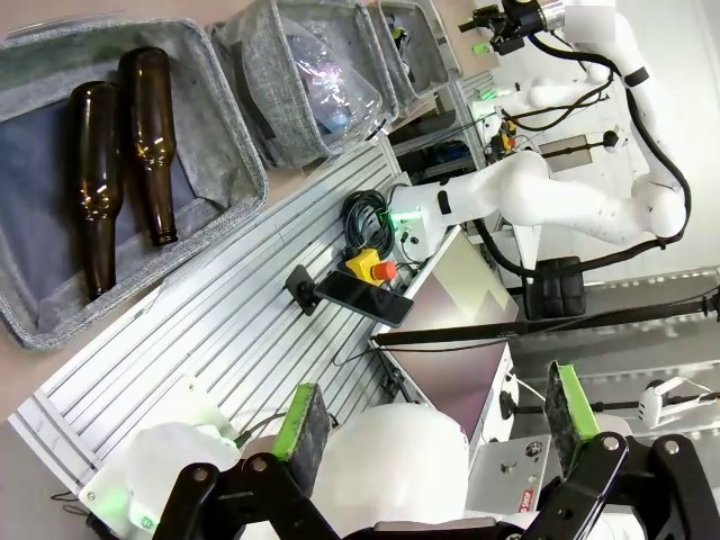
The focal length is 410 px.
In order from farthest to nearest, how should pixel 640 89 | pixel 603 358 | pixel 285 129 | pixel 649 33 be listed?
pixel 603 358 > pixel 649 33 > pixel 640 89 > pixel 285 129

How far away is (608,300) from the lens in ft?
10.907

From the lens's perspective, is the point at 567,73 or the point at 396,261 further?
the point at 567,73

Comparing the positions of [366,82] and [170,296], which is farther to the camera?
[366,82]

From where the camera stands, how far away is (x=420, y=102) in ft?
2.496

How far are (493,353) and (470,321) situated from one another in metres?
0.127

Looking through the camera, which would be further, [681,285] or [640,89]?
[681,285]

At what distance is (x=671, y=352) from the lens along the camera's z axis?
98.19 inches

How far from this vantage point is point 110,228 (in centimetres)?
29.5

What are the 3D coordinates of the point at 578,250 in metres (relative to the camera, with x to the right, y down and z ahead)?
(1.882, -0.224, 3.173)

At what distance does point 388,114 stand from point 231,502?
26.13 inches

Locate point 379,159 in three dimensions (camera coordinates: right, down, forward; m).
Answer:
(0.050, -0.303, 1.026)

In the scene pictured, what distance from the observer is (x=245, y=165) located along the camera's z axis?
1.327 feet

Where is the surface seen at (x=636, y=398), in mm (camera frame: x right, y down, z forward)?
(2001, 890, 2394)

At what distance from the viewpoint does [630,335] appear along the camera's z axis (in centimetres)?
288.4

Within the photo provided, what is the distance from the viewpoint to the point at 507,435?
4.299ft

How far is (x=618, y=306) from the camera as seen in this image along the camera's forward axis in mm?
3199

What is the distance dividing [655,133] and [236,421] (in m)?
0.933

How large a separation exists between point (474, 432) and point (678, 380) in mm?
818

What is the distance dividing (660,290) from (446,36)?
3078 millimetres

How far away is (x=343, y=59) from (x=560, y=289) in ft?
8.294

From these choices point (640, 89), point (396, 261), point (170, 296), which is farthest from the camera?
point (396, 261)

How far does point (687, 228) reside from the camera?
106.31 inches
